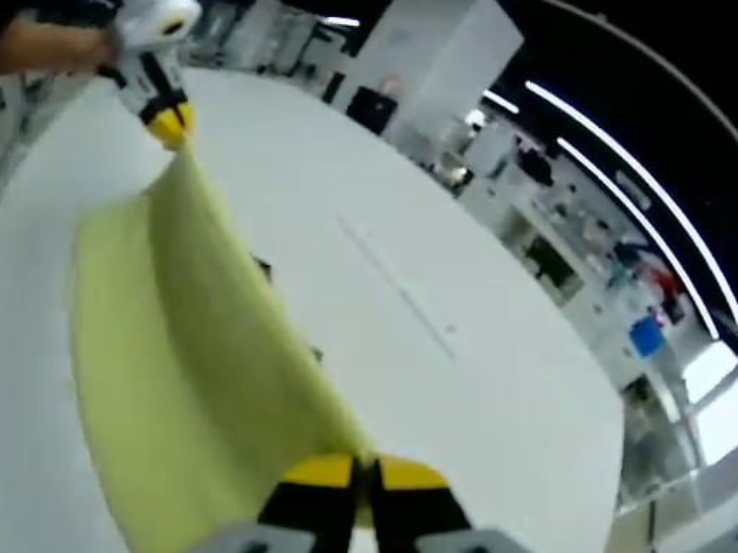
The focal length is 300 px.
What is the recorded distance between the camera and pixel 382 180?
75.9 centimetres

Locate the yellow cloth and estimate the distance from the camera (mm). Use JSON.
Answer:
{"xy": [177, 359], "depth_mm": 170}

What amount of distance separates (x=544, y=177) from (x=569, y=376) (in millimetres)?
4012

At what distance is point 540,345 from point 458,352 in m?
0.287

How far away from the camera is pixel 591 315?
1693 mm

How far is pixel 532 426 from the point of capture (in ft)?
1.135

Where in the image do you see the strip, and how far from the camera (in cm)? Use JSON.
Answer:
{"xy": [398, 288], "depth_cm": 42.5}

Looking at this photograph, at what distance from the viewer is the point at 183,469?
12.6cm

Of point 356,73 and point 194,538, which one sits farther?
point 356,73

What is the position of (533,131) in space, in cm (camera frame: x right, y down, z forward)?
(336.6, -309.9, 503.2)

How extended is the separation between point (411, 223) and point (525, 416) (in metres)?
0.434

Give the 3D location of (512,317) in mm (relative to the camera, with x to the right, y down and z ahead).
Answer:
(292, 76, 559)

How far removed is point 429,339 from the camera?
37.3 cm

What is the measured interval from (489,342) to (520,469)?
20.8cm

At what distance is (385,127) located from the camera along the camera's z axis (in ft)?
8.246

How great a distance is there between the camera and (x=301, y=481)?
0.078 meters

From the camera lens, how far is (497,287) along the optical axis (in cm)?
62.6

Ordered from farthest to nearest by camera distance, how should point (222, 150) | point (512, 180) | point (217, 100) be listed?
point (512, 180), point (217, 100), point (222, 150)

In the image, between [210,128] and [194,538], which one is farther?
[210,128]
